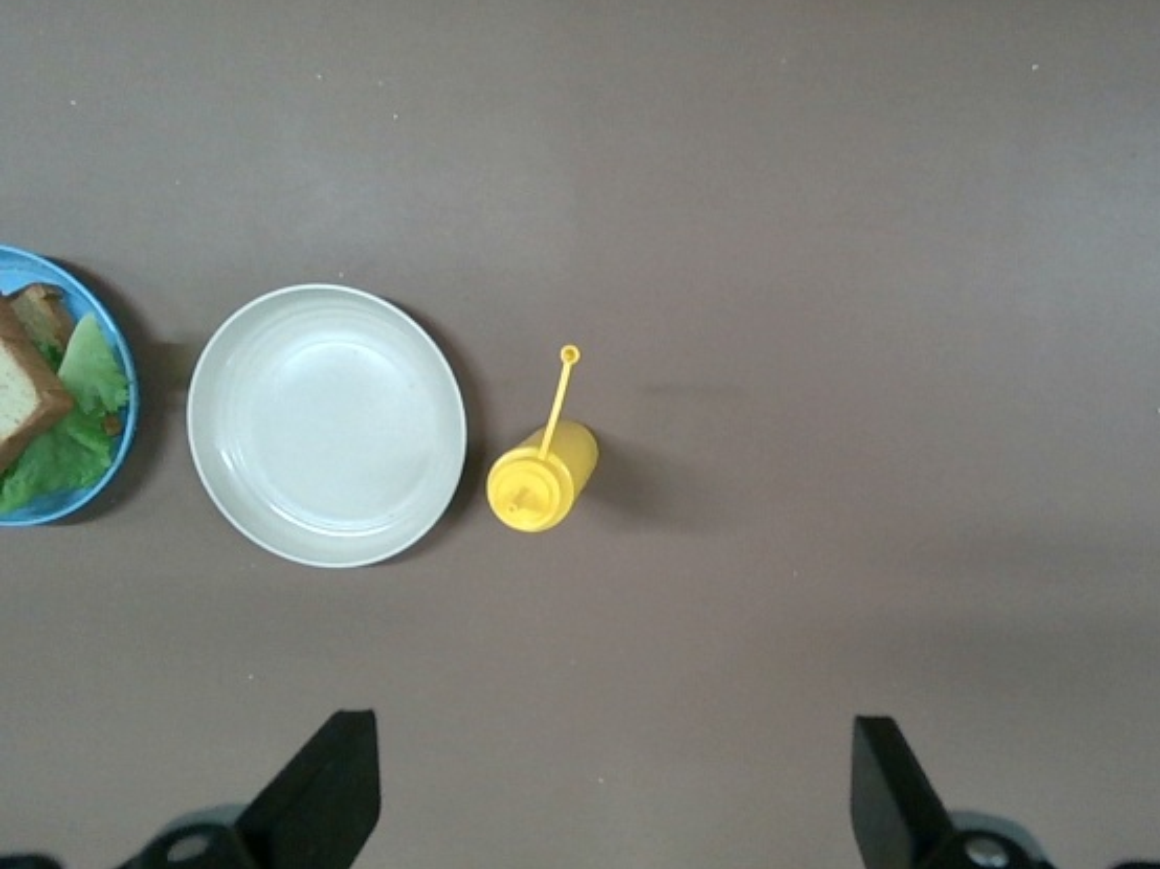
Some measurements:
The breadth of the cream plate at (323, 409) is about 195mm.
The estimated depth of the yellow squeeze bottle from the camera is 422mm.
